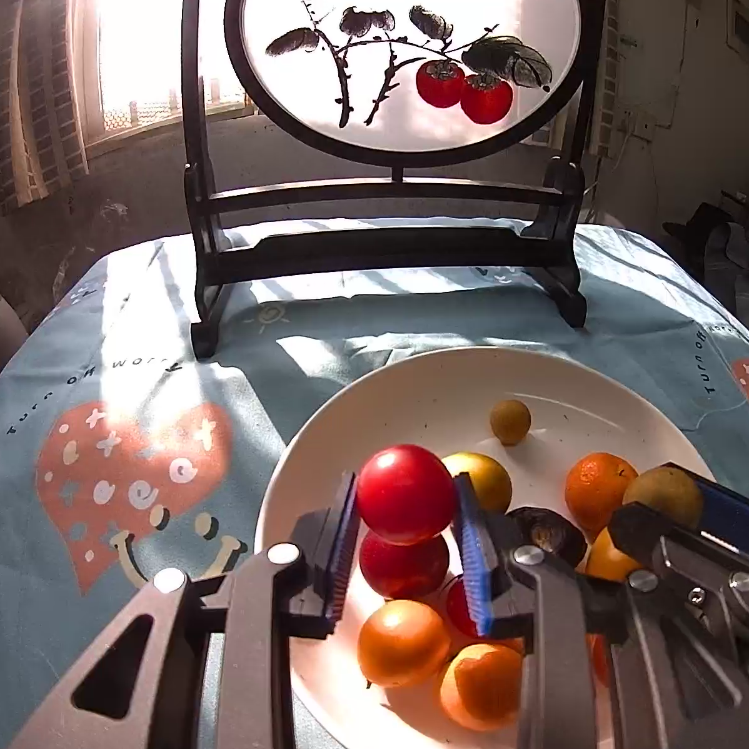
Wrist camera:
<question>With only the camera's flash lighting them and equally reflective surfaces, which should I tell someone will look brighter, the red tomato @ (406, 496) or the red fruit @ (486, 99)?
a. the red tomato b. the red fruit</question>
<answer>a</answer>
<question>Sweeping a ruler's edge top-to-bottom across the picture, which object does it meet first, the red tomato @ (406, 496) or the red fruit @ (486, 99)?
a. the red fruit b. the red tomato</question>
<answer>a</answer>
